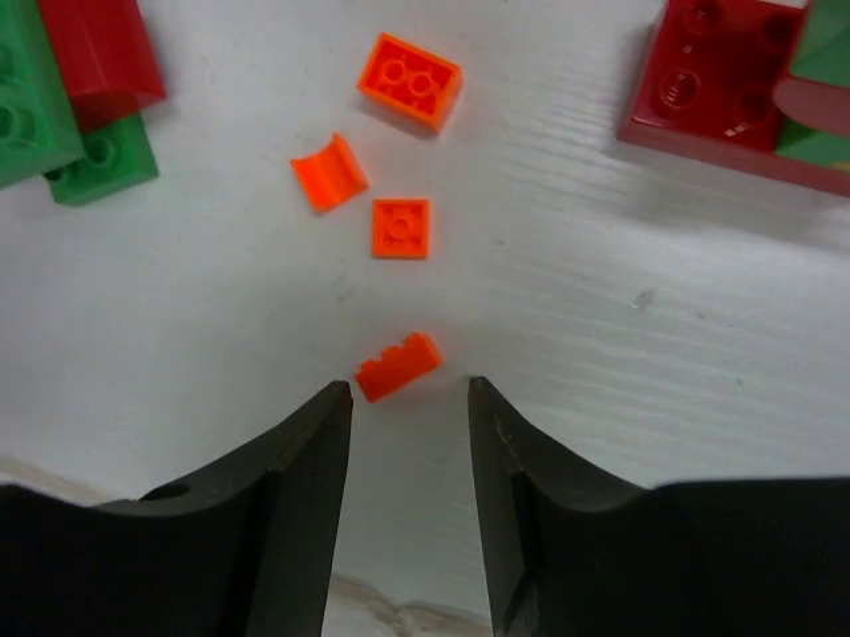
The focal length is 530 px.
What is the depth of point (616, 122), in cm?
13.9
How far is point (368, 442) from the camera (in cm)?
16.0
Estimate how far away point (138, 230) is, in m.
0.166
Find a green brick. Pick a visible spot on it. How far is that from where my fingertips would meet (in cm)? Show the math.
Where the fingertips would meet: pixel (409, 390), depth ≈ 14.9 cm
Green brick: pixel (120, 162), depth ≈ 15.4 cm
Forward = object depth - fingertip depth = 15.4 - 14.9 = 0.5 cm
Right of the fingertips ≈ -8.6 cm
Down from the fingertips ≈ -6.7 cm
Distance = sqrt(forward^2 + right^2 + down^2) = sqrt(0.5^2 + (-8.6)^2 + (-6.7)^2) = 10.9 cm
